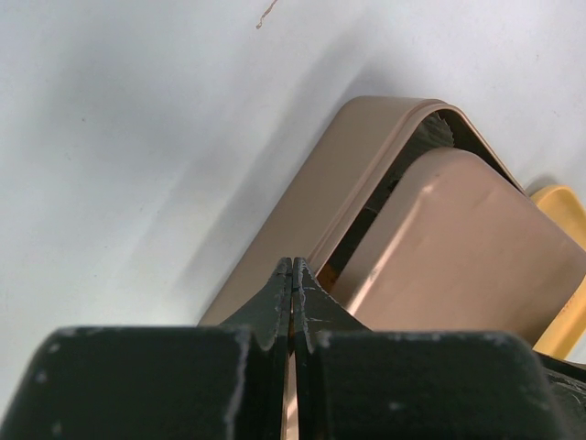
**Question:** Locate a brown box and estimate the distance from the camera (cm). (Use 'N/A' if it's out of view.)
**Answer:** (366, 174), 14 cm

